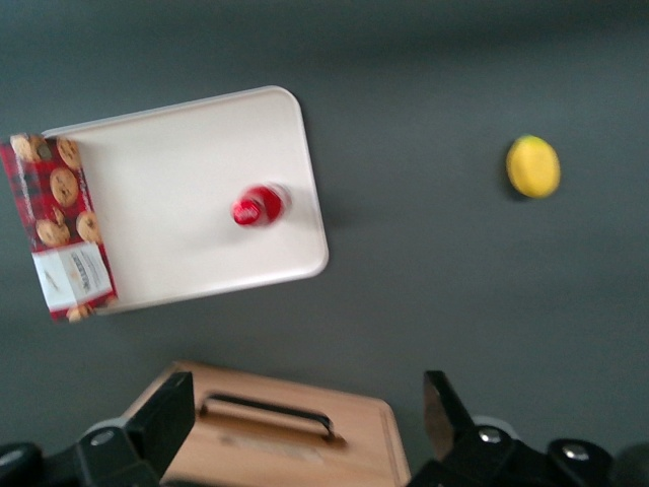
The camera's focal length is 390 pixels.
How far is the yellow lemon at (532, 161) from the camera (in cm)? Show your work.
Real span ~ 8.2 cm
Edge pixels: (532, 135), (532, 198)
Span in pixels = 198 - 135 = 63 px
Depth = focal length * real span / span in pixels = 390 * 8.2 / 63 = 50.8 cm
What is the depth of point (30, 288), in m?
0.562
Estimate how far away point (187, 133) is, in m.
0.544
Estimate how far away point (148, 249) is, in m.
0.567
